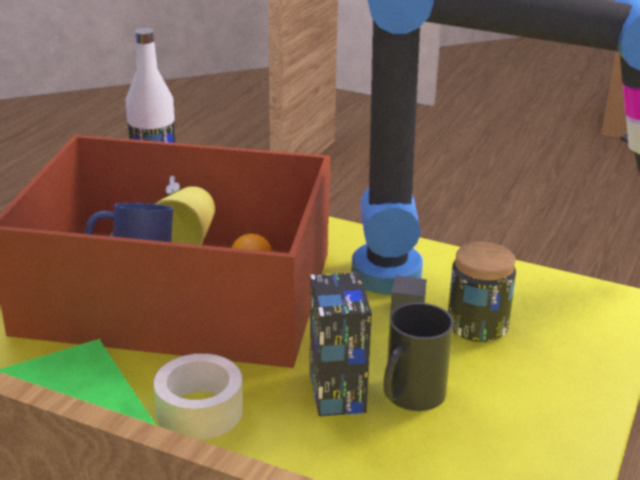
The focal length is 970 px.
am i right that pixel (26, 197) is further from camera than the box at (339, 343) yes
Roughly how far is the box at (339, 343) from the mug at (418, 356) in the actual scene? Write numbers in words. ten centimetres
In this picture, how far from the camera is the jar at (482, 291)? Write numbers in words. one hundred twenty-nine centimetres
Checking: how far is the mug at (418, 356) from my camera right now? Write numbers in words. one hundred sixteen centimetres
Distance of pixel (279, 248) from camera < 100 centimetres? no
